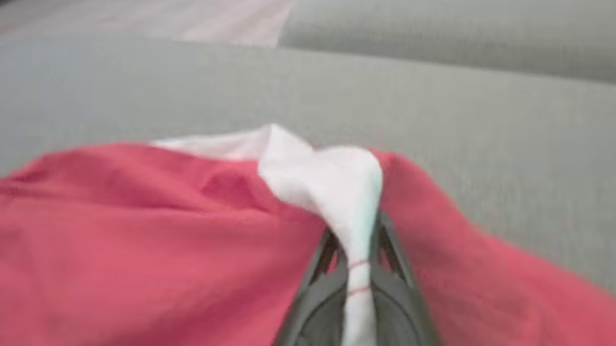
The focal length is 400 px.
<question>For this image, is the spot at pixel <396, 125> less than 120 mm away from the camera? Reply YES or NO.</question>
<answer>NO.</answer>
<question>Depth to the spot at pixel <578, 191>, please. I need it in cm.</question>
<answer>Close to 19.0 cm.</answer>
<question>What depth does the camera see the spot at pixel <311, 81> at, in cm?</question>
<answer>30.3 cm.</answer>
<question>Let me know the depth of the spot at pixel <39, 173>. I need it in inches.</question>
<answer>About 8.0 in.</answer>
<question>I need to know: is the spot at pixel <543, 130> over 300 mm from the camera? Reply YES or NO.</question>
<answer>NO.</answer>
